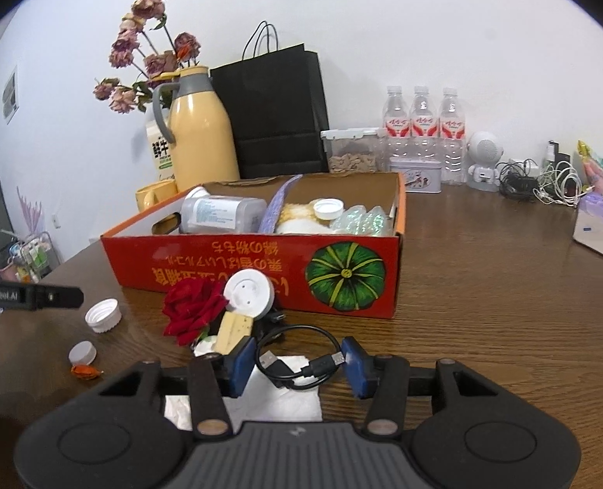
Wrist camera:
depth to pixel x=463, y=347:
17.2 cm
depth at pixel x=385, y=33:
51.8 cm
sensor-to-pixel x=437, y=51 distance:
49.8 cm
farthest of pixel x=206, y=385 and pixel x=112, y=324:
Pixel x=112, y=324
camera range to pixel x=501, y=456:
3.5 cm
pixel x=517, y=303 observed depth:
20.2 cm
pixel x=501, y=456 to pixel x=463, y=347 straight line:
16.0 cm
